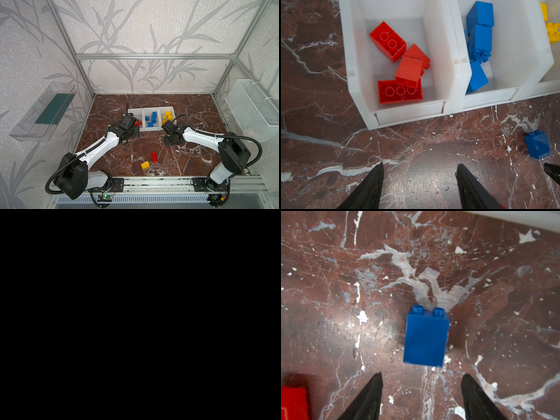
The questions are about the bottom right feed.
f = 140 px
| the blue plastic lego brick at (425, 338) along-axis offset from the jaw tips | 2 cm |
